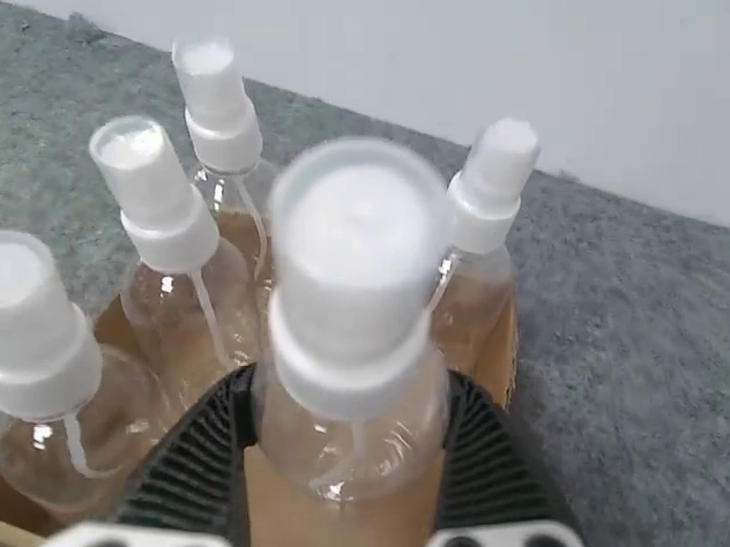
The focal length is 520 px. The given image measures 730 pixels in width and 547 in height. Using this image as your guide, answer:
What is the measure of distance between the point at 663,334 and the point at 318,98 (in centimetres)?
27.3

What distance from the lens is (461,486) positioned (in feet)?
0.29

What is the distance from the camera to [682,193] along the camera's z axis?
1.102ft

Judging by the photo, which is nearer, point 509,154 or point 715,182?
point 509,154

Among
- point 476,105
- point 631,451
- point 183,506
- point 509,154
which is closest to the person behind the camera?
point 183,506

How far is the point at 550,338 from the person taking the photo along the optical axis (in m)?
0.28

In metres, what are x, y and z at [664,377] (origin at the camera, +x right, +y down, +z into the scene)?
(0.158, 0.055, 0.272)

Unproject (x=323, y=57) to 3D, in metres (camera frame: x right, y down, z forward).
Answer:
(-0.028, -0.146, 0.354)

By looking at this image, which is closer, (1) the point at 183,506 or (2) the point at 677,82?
(1) the point at 183,506

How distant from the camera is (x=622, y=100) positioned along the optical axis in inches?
11.90

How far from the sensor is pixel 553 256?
0.32 meters

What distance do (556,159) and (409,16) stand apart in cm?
13.2

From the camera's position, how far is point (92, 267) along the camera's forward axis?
0.28 metres

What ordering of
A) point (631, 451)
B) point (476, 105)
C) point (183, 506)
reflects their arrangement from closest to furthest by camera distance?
point (183, 506), point (631, 451), point (476, 105)

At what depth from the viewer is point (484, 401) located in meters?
0.11

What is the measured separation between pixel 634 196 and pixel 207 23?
322mm

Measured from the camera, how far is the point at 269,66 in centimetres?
37.6

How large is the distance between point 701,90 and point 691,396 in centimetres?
16.6

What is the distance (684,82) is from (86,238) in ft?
1.12

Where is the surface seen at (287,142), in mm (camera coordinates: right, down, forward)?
(-54, -90, 360)

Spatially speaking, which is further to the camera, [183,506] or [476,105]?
[476,105]

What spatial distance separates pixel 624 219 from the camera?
34.4cm
